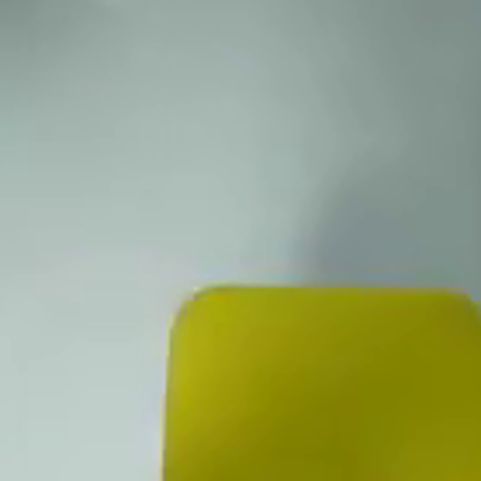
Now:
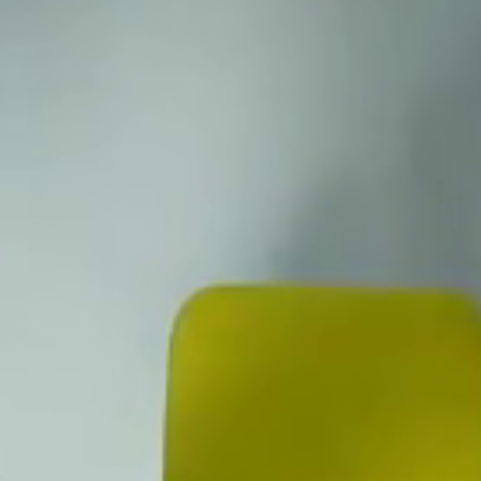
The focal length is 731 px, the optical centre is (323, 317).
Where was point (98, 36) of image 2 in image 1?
hidden
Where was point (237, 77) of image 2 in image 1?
out of view
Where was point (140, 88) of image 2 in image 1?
out of view
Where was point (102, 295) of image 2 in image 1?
out of view
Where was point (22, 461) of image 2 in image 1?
out of view
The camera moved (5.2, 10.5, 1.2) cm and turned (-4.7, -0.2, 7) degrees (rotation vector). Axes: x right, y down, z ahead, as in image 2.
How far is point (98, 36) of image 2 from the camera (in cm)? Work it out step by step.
Match in image 1: hidden, so can't triangulate
Estimated depth ≈ 18.6 cm
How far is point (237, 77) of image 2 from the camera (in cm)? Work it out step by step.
Match in image 1: out of view, so can't triangulate
Estimated depth ≈ 18.4 cm
